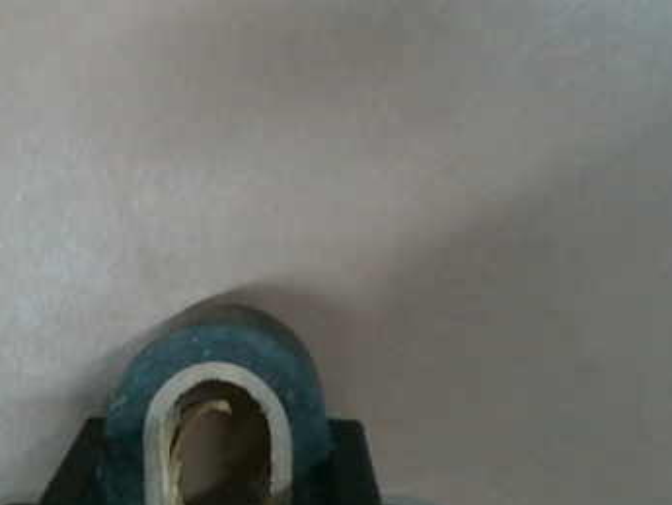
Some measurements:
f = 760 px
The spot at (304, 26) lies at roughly 6.1 inches from the camera.
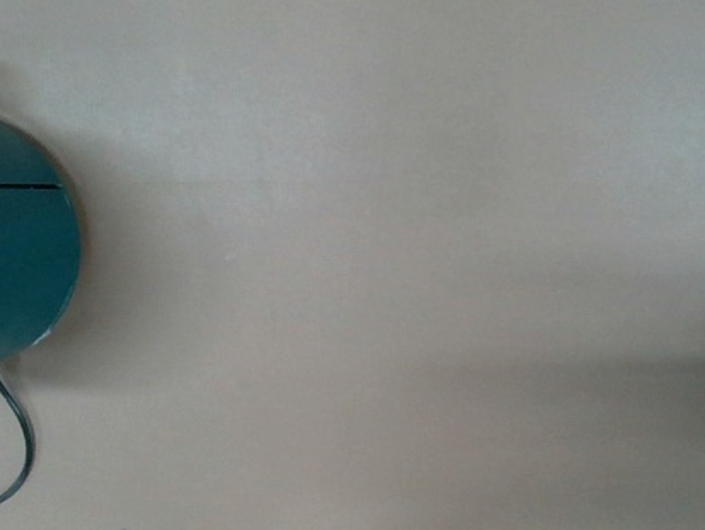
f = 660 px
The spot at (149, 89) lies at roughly 24.2 inches from the camera.
